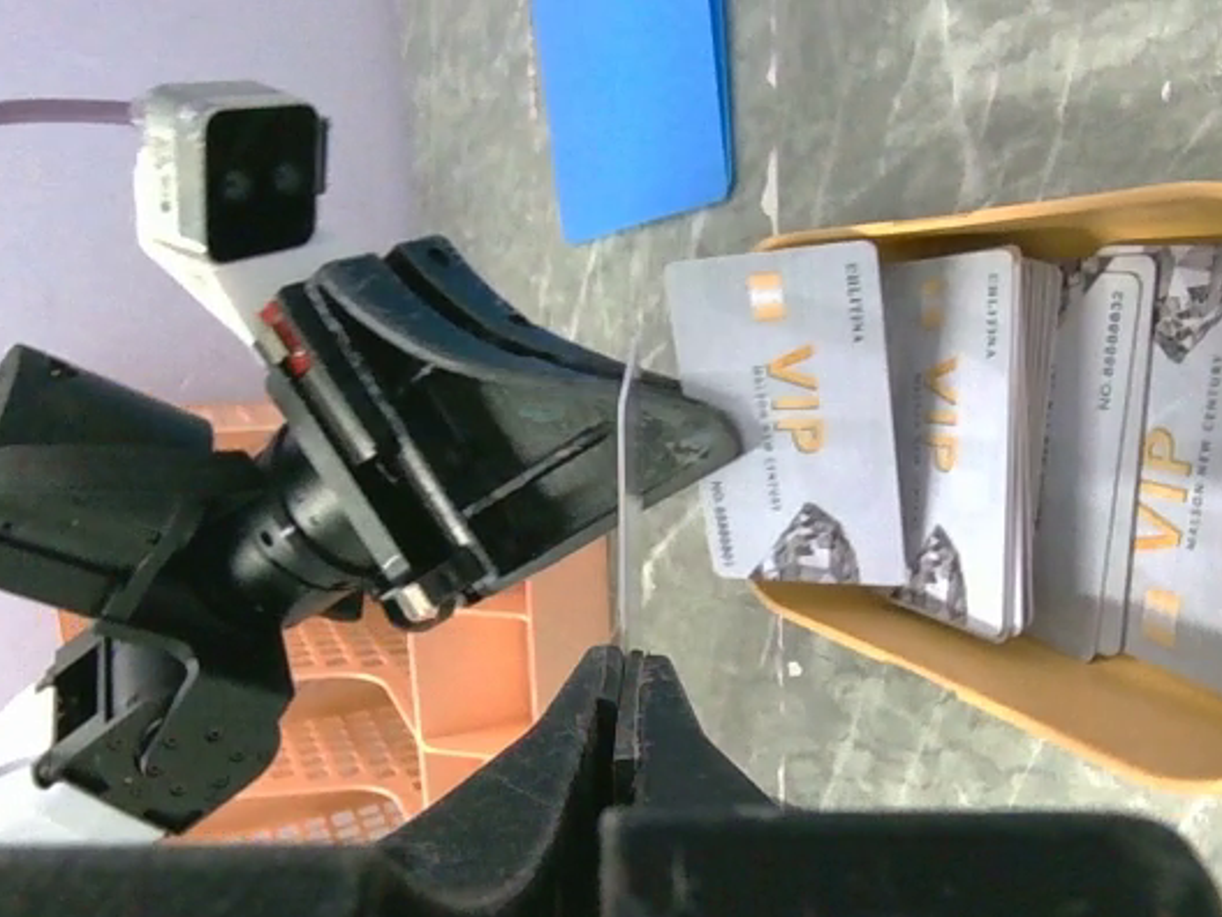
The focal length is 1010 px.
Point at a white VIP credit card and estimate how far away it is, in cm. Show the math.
Position in the image: (778, 311)
Edges: (769, 253), (804, 580)
Size in pixels = √((804 - 769)² + (580 - 253)²) = 329 px
Physical size ≈ 8.2 cm
Depth = focal length × physical size / size in pixels = 1010 × 8.2 / 329 = 25.2 cm
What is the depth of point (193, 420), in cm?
31.7
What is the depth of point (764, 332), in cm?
24.0
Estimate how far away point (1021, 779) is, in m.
0.27
